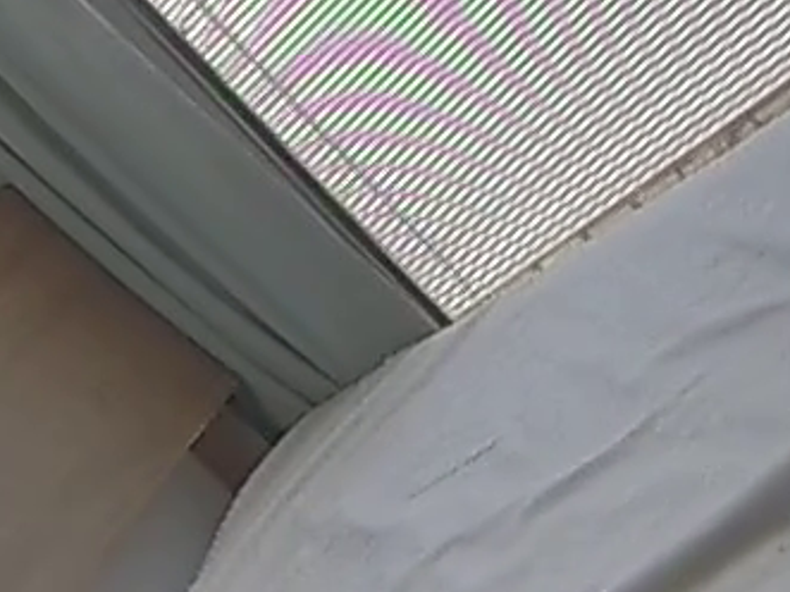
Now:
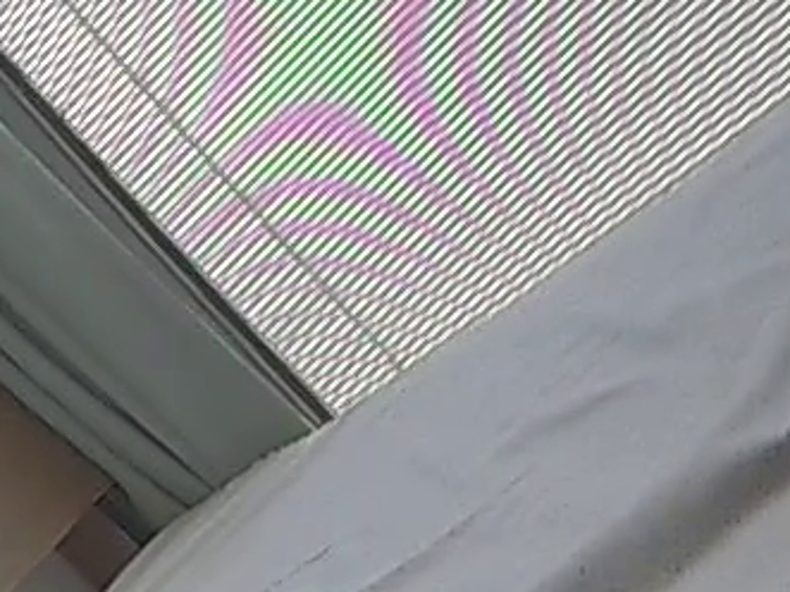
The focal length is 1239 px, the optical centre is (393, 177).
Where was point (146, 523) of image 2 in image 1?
[276, 423]
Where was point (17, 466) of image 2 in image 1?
[156, 370]
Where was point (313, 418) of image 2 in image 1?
[434, 320]
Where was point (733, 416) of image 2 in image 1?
out of view
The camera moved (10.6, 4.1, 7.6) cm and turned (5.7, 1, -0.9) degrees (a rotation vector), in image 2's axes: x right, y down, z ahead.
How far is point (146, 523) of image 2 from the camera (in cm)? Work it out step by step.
In image 1: (276, 423)
Lens distortion: too large to triangulate
Estimated depth ≈ 143.5 cm
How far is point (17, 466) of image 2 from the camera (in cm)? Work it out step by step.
In image 1: (156, 370)
Lens distortion: too large to triangulate
Estimated depth ≈ 137.7 cm
